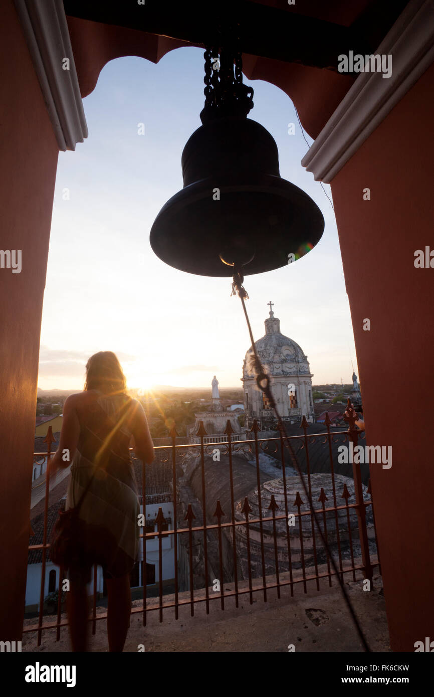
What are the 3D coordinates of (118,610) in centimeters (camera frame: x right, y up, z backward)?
(-56, -148, -180)

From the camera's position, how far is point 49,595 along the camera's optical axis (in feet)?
47.9

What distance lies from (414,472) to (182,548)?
18.0m

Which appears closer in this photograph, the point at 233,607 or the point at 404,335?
the point at 404,335

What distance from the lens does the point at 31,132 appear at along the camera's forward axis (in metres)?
1.46

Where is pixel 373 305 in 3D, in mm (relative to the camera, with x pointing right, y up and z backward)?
(948, 260, -1932)

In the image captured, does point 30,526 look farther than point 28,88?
Yes

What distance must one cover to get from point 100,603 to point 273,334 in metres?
25.5

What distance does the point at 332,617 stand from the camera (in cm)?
255

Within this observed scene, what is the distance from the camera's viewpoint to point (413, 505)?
170 centimetres

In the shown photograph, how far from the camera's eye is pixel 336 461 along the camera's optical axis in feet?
52.5

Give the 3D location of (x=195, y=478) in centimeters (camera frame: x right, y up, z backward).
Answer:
(-125, -760, -1867)

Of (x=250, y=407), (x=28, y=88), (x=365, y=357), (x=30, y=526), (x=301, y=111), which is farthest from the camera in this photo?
(x=250, y=407)

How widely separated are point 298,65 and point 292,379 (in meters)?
30.2

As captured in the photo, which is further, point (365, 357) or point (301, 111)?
point (301, 111)

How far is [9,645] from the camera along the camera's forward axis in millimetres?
1280

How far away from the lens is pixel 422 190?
1.56 m

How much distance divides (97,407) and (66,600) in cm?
100

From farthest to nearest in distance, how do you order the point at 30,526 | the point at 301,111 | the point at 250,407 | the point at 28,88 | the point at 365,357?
the point at 250,407 > the point at 301,111 > the point at 365,357 > the point at 30,526 > the point at 28,88

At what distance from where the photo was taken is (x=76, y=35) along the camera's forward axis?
182 cm

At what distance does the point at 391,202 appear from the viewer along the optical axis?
176 centimetres

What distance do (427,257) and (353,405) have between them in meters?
1.87

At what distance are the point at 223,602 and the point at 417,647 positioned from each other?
158 cm
